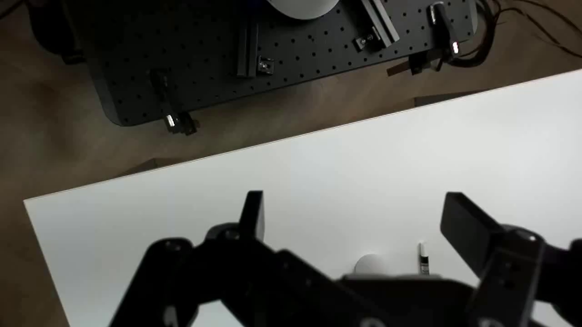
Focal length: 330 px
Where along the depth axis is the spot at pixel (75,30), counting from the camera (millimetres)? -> 526 millimetres
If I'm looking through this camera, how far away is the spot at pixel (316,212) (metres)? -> 0.677 metres
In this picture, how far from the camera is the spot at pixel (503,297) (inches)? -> 3.1 inches
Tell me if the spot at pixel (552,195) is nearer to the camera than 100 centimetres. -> Yep
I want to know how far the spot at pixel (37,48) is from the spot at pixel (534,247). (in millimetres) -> 1556 millimetres
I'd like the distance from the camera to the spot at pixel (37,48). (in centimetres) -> 121.1 centimetres
